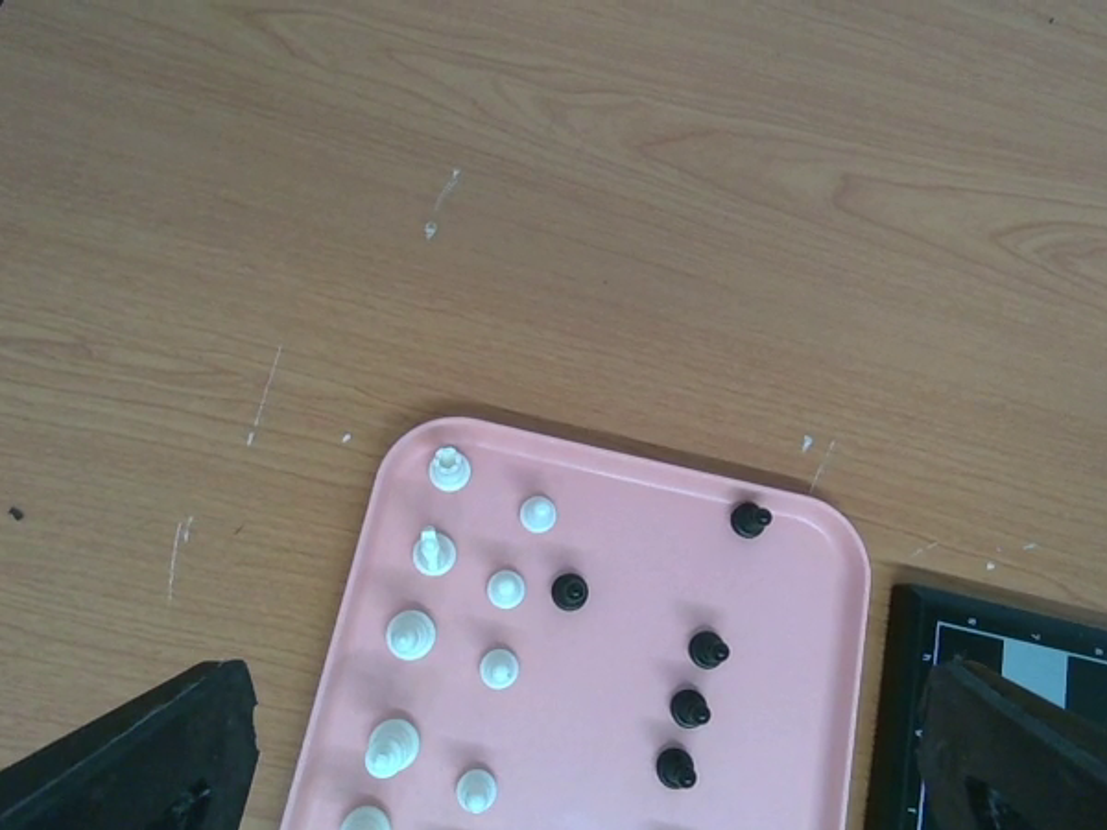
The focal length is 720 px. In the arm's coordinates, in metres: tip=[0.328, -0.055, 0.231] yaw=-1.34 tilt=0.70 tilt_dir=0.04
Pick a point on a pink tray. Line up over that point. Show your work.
Pink tray: at (572, 738)
Spot straight below the gripper: (509, 654)
Error right in the image ≈ 0.027 m
Error up in the image ≈ -0.034 m
Image right, in the arm's axes = (cos(yaw), sin(yaw)) = (cos(-1.34), sin(-1.34)) = (0.229, -0.973)
Image up, in the arm's axes = (-sin(yaw), cos(yaw)) = (0.973, 0.229)
Move = error right * image right + error up * image up = 0.027 * (0.229, -0.973) + (-0.034) * (0.973, 0.229) = (-0.027, -0.034) m
New position = tip + move = (0.328, -0.055) + (-0.027, -0.034) = (0.301, -0.089) m
Distance to move = sqrt((-0.027)^2 + (-0.034)^2) = 0.043 m
Already lined up (within 0.02 m)? 0.043 >= 0.02, so no
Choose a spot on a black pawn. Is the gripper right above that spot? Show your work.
Black pawn: at (748, 517)
Spot straight below the gripper: (509, 654)
Error right in the image ≈ 0.104 m
Error up in the image ≈ 0.058 m
Image right, in the arm's axes = (cos(yaw), sin(yaw)) = (cos(-1.34), sin(-1.34)) = (0.229, -0.973)
Image up, in the arm's axes = (-sin(yaw), cos(yaw)) = (0.973, 0.229)
Move = error right * image right + error up * image up = 0.104 * (0.229, -0.973) + 0.058 * (0.973, 0.229) = (0.080, -0.088) m
New position = tip + move = (0.328, -0.055) + (0.080, -0.088) = (0.408, -0.143) m
Distance to move = sqrt(0.080^2 + (-0.088)^2) = 0.119 m
Lined up (within 0.02 m)? 0.119 >= 0.02, so no
